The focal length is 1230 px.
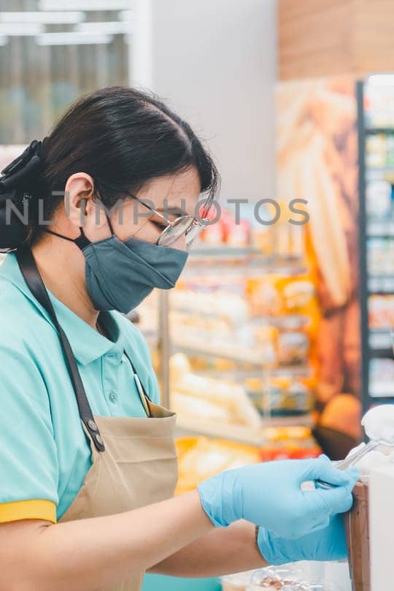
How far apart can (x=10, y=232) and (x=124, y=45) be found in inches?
182

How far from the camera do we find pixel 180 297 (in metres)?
5.78

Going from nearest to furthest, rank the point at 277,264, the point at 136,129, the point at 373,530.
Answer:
the point at 373,530 < the point at 136,129 < the point at 277,264

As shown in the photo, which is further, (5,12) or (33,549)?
(5,12)

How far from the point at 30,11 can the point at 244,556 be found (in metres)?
4.71

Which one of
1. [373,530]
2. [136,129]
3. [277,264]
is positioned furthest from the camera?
[277,264]

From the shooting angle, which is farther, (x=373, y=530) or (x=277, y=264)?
(x=277, y=264)

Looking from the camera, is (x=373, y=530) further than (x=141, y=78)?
No

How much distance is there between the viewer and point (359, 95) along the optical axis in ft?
18.5

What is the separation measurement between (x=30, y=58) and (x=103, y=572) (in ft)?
16.2

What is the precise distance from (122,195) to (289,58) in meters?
4.91

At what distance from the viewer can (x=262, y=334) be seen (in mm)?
5818

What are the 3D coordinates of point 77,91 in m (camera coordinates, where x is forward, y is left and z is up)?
(6.17, 0.60, 1.03)

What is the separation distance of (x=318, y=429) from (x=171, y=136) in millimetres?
4658

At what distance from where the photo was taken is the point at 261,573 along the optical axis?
2.37m

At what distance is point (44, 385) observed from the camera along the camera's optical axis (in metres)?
1.60

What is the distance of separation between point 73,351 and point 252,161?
4976 mm

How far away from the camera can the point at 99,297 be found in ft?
5.72

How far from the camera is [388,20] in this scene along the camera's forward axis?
5.70m

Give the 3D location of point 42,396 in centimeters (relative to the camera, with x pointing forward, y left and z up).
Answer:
(158, 20, -13)

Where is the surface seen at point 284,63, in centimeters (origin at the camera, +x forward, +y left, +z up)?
(654, -47, 124)

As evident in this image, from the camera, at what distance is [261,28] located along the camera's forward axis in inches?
259

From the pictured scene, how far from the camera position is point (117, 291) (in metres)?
1.74
